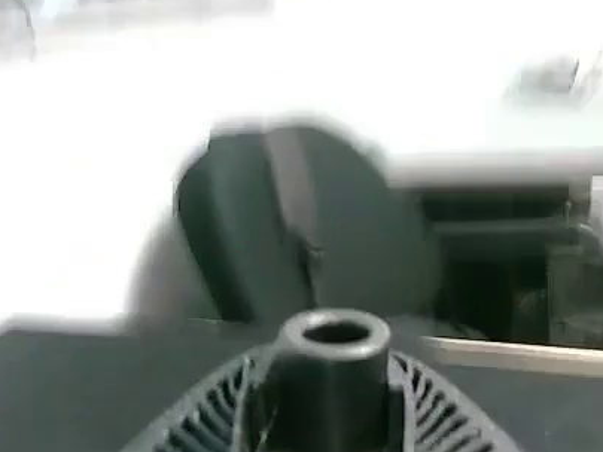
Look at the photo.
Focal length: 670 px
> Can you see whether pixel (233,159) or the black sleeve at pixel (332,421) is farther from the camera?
pixel (233,159)
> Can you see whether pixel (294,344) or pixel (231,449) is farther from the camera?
pixel (294,344)
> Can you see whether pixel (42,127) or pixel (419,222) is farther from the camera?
pixel (419,222)
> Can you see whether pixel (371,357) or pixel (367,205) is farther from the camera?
pixel (367,205)
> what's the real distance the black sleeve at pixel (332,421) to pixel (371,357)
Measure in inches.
0.5 inches
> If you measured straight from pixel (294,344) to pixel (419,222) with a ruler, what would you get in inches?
38.3 inches
